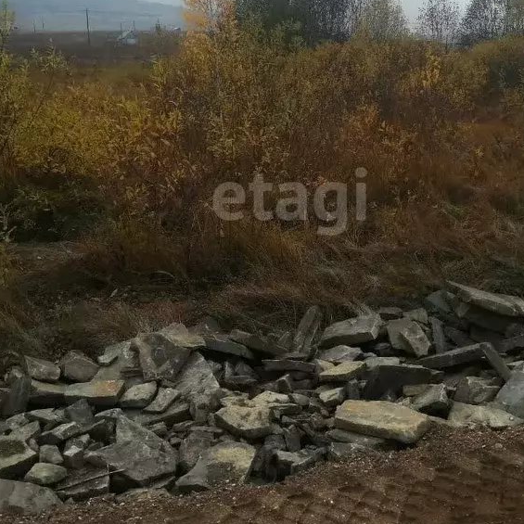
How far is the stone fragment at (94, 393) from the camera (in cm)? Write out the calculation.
Edges: (64, 392), (123, 392)
Physical size ≈ 33.4 cm
Size in the image = 123 − 64 = 59 px
Focal length ≈ 670 px
Depth = focal length × physical size / size in the image = 670 × 33.4 / 59 = 379.3 cm
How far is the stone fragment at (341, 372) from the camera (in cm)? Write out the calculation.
Edges: (318, 381), (365, 364)
Physical size ≈ 29.7 cm
Size in the image = √((365 − 318)² + (381 − 364)²) = 50 px
Depth = focal length × physical size / size in the image = 670 × 29.7 / 50 = 398.0 cm
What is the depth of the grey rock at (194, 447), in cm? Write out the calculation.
Edges: (211, 431), (178, 467)
Physical size ≈ 24.4 cm
Size in the image = √((211 − 178)² + (467 − 431)²) = 49 px
Depth = focal length × physical size / size in the image = 670 × 24.4 / 49 = 333.6 cm
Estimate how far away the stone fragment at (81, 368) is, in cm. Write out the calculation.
Edges: (59, 366), (99, 366)
Physical size ≈ 24.3 cm
Size in the image = 99 − 59 = 40 px
Depth = focal length × physical size / size in the image = 670 × 24.3 / 40 = 407.0 cm
